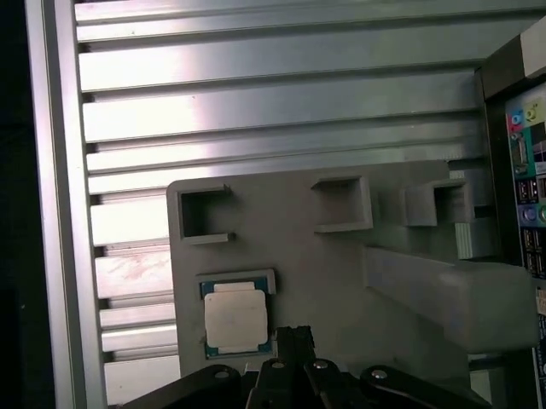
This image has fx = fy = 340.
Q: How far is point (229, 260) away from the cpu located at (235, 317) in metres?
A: 0.042 metres
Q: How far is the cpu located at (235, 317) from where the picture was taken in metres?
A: 0.236 metres
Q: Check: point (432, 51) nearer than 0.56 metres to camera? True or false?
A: True
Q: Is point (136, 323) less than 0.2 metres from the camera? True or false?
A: False
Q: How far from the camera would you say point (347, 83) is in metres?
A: 0.267 metres
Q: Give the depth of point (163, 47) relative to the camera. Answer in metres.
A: 0.264 metres
